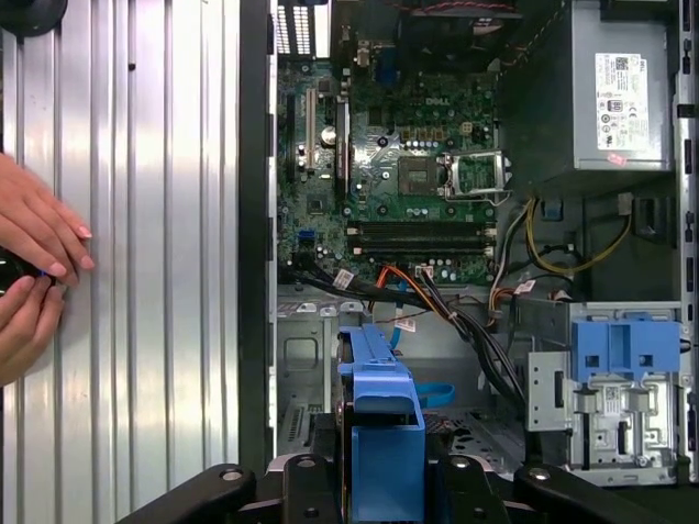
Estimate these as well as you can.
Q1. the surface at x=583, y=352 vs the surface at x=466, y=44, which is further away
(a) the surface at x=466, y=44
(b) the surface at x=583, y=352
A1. a

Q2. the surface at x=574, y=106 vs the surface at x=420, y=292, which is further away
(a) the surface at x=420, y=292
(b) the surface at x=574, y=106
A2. a

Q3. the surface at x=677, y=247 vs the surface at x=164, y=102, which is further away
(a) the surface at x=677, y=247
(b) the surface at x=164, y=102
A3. b

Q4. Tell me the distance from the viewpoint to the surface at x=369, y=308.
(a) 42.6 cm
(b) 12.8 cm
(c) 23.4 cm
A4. a

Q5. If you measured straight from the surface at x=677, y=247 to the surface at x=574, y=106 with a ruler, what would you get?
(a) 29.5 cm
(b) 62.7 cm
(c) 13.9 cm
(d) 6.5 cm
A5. c

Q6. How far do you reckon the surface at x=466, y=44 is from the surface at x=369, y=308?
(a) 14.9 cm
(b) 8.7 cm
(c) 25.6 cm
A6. c

